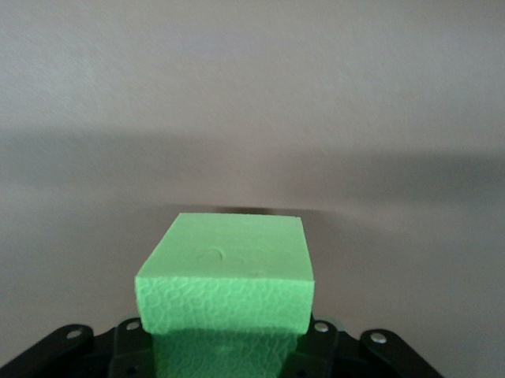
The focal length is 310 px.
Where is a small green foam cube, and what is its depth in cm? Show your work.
Position in the image: (222, 272)
Edges: (137, 274), (311, 273)
Size in the image = sqrt((311 - 137)^2 + (274 - 273)^2) = 174 px
True size: about 5.8 cm
Depth = focal length * true size / size in the image = 310 * 5.8 / 174 = 10.3 cm
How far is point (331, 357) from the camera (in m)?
0.093
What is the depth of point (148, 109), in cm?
17.1
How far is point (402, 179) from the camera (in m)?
0.183
